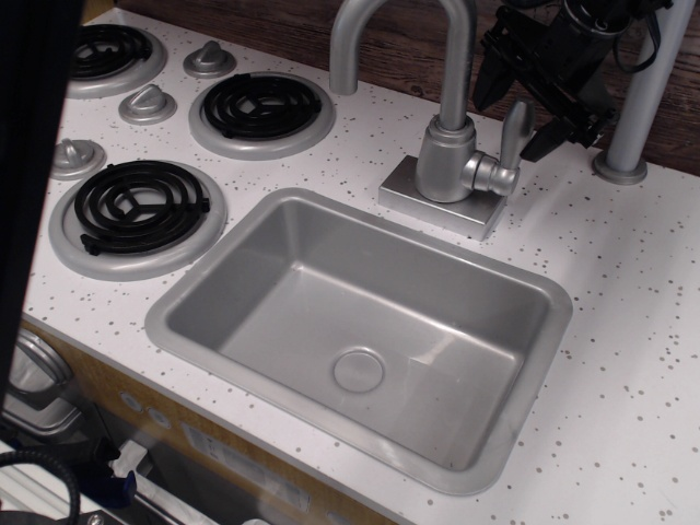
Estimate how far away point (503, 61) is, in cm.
43.3
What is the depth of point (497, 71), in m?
0.440
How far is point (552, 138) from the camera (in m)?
0.433
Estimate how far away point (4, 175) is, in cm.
14.8
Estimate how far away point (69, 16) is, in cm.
14.0
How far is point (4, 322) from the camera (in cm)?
16.9
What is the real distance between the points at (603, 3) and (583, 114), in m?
0.076
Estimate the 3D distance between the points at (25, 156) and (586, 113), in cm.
35.6
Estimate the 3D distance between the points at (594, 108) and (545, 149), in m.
0.046
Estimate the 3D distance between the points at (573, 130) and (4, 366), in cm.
35.6
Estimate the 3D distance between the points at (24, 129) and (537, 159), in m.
0.372
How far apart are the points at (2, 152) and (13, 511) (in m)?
0.191
